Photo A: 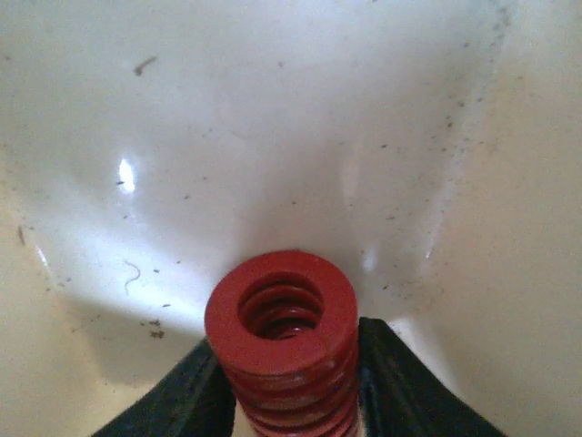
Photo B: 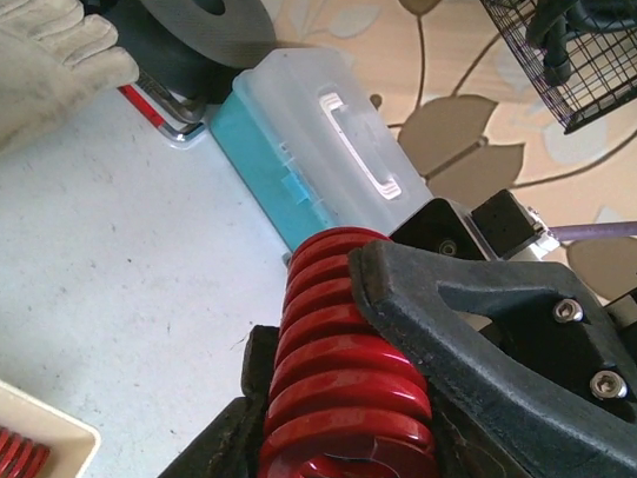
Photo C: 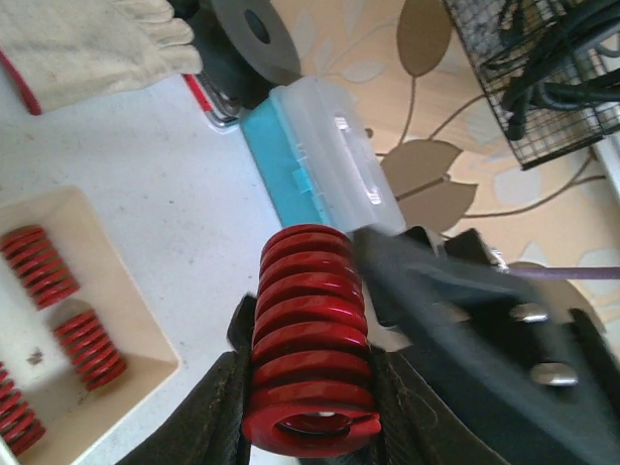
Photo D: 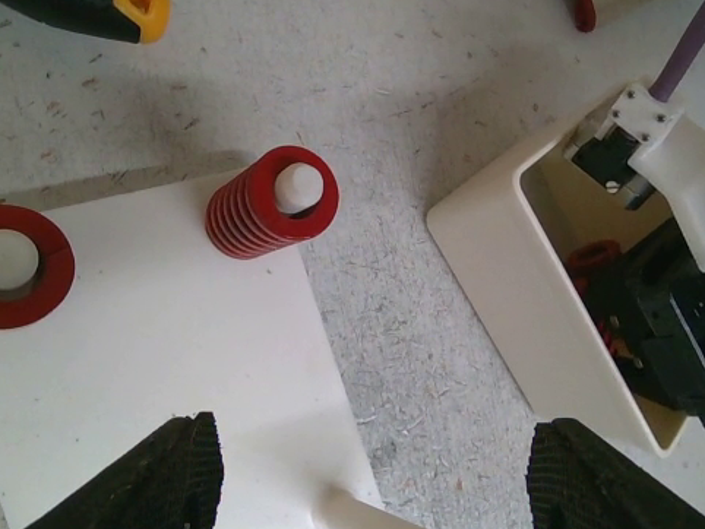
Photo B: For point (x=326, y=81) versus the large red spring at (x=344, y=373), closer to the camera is the large red spring at (x=344, y=373).
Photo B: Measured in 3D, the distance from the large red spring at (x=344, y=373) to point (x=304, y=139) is 42.5 cm.
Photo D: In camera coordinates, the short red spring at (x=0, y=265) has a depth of 13.1 cm.
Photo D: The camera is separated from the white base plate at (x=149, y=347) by 20.0 cm.
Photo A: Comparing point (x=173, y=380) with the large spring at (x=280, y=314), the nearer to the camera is point (x=173, y=380).
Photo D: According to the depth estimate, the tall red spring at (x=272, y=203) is 17.2 cm from the camera.
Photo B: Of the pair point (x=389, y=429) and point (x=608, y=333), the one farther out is point (x=608, y=333).
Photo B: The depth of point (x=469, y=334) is 8.2 cm.
